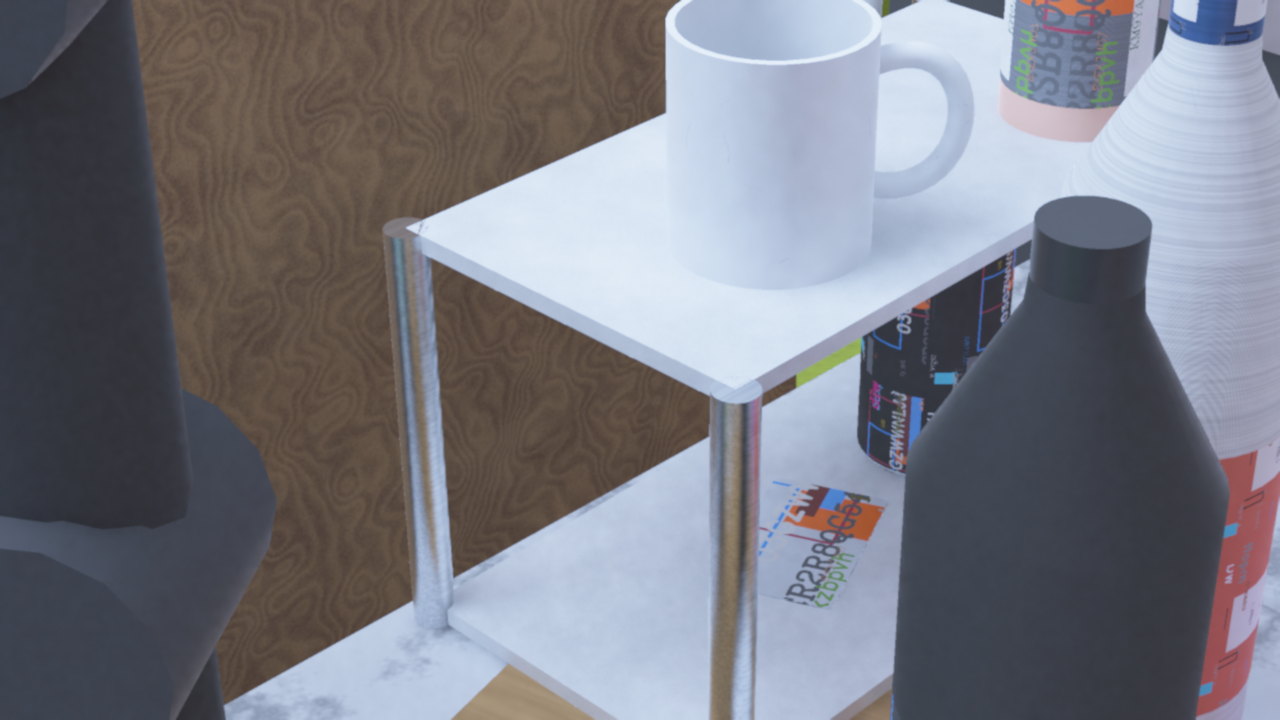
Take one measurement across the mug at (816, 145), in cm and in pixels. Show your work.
True size ≈ 11.2 cm
Endpoints: (667, 145), (967, 145)
Apparent size = 967 − 667 = 300 px
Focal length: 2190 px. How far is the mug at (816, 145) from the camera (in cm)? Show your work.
Distance from the camera = focal length × true size / apparent size = 2190 × 11.2 / 300 = 81.8 cm
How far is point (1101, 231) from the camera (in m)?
0.56
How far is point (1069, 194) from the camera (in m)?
0.74
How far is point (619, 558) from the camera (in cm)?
95.1
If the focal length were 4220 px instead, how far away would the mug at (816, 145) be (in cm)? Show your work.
Distance from the camera = focal length × true size / apparent size = 4220 × 11.2 / 300 = 157.5 cm
